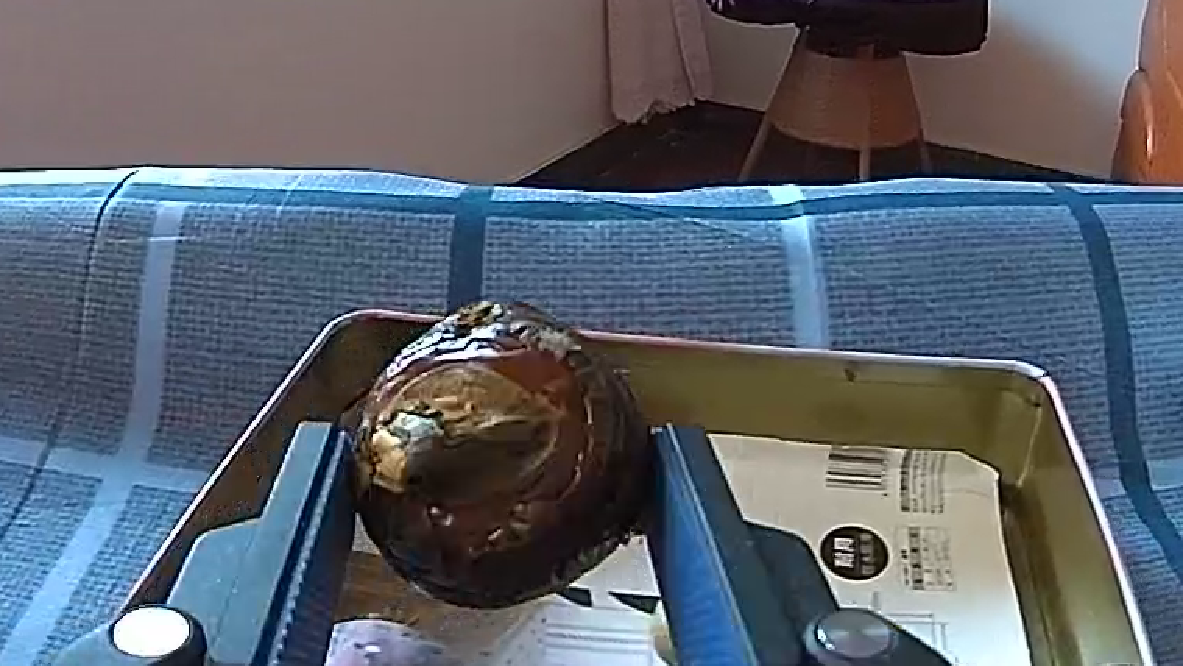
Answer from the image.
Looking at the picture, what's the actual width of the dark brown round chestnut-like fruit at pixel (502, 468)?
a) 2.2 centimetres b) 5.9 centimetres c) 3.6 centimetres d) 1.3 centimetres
c
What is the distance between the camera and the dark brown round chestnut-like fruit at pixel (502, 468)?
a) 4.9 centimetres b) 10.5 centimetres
b
